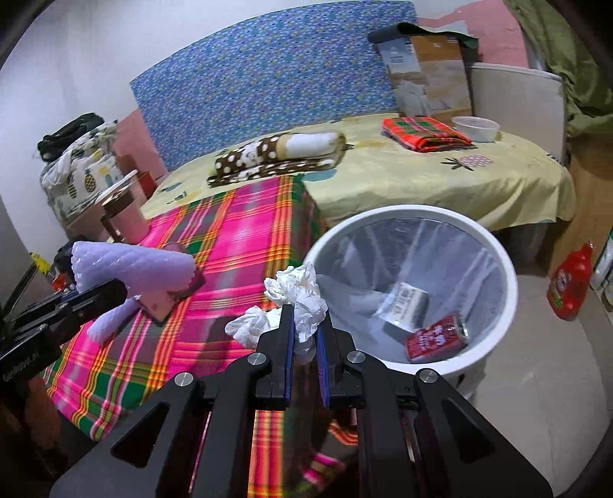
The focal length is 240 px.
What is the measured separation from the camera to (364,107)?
1196mm

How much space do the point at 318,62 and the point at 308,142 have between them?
0.842 metres

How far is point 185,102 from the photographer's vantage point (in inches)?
45.91

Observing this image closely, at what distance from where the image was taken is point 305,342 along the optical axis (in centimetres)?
10.3

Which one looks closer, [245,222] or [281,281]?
[281,281]

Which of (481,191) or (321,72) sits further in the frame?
(321,72)

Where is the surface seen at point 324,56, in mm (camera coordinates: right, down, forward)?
(145, -1148, 1002)

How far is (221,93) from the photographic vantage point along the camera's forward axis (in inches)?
45.29

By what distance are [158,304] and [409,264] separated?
36.2 centimetres

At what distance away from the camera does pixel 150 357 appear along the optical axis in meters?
0.217

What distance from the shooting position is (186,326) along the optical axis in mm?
244

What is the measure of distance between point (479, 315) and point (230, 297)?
31.3 cm

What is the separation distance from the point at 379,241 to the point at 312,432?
0.876ft

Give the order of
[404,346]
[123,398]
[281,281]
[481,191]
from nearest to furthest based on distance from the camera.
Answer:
[281,281]
[123,398]
[404,346]
[481,191]

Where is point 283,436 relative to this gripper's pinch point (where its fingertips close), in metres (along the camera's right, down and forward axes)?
(-0.013, 0.100, 0.010)

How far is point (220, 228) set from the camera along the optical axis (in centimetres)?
40.7

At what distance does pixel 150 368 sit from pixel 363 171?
2.139 feet

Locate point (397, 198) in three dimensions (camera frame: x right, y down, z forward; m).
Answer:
(0.237, -0.135, 0.525)

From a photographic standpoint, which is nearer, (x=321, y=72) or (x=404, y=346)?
(x=404, y=346)

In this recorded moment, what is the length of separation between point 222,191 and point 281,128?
775 mm

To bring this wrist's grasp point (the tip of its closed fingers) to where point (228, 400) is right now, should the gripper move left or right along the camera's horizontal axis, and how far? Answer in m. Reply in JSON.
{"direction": "left", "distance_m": 0.022}

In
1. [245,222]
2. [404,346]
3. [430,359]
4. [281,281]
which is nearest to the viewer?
[281,281]

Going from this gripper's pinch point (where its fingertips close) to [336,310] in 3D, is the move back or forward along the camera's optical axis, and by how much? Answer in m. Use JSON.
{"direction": "forward", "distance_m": 0.161}

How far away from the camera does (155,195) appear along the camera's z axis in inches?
43.97

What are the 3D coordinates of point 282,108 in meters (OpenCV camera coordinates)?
(-0.101, -0.879, 1.227)

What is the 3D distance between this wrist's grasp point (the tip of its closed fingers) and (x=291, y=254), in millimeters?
179

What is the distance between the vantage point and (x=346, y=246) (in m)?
0.316
